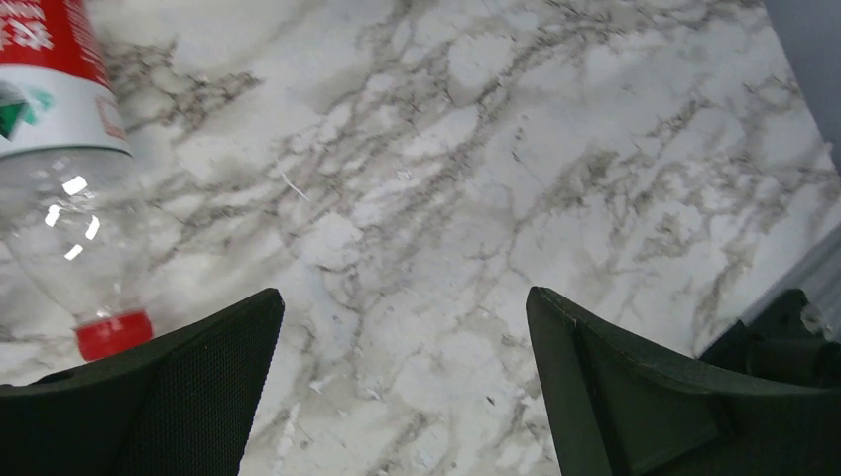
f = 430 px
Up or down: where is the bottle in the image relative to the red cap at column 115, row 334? up
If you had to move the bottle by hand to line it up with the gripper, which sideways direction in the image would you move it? right
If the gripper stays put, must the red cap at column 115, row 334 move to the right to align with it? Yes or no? Yes.
